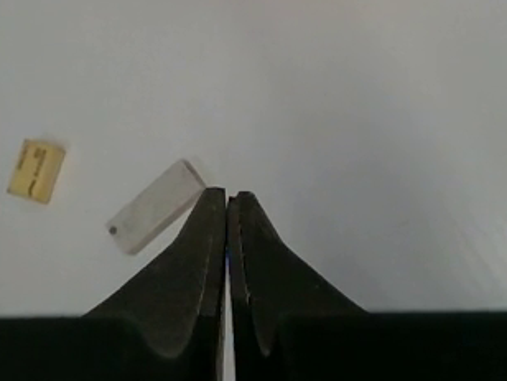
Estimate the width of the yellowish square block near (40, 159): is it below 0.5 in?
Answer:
no
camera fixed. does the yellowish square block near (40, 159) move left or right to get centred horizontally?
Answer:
right
